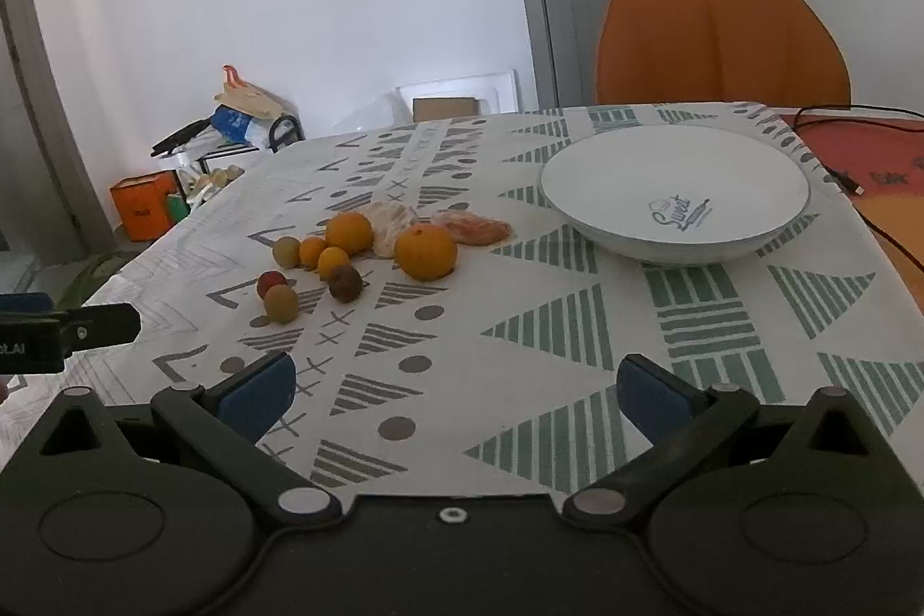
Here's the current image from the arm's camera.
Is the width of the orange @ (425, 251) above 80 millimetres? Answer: no
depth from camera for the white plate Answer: Roughly 397 millimetres.
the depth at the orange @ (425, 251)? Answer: About 347 millimetres.
